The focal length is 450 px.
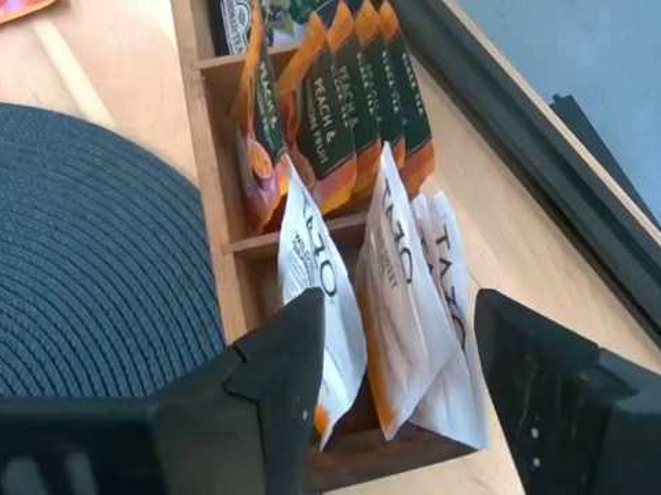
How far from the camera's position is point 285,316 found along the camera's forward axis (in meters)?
0.087

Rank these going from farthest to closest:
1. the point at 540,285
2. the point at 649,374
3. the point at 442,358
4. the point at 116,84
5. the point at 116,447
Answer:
the point at 116,84 → the point at 540,285 → the point at 442,358 → the point at 649,374 → the point at 116,447

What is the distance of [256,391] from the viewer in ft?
0.199

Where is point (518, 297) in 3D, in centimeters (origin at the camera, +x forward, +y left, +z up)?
(18.9, -8.2, -2.2)

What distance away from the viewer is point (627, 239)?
6.96 inches

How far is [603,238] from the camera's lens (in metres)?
0.180

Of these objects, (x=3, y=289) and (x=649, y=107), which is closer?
(x=3, y=289)

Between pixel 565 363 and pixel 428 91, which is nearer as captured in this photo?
pixel 565 363

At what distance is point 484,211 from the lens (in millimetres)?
199

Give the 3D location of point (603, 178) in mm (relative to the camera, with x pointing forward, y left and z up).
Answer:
(181, -115, 29)

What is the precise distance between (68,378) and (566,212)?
8.99 inches

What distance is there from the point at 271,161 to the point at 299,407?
0.092m

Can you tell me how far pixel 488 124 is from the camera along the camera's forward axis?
199 millimetres

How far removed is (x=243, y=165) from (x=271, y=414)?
122 mm

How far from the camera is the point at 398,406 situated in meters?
0.125

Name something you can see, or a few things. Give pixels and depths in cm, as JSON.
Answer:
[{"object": "white tea packets", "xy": [390, 281], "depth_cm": 12.6}]

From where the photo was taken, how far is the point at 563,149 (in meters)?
0.185

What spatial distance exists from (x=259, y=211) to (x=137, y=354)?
0.298 ft
